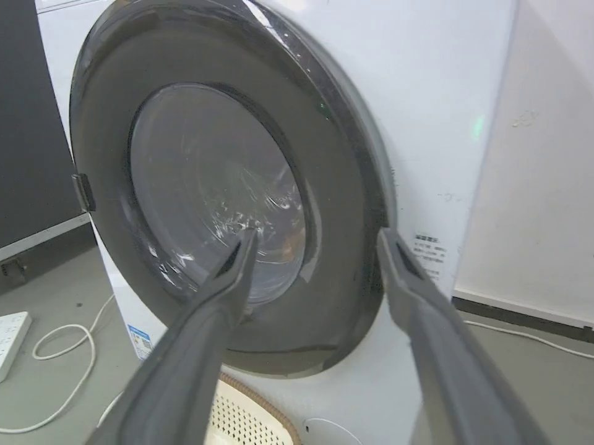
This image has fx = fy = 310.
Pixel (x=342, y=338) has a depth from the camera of 316 mm.
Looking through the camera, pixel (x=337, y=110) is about 229 mm away.
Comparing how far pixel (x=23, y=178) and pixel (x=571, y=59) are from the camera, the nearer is pixel (x=571, y=59).
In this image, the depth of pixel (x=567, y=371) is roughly 673 mm.
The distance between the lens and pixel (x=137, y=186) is 479 mm.
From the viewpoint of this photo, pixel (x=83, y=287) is 1042 mm away.
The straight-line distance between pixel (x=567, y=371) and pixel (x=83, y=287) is 1425 mm.
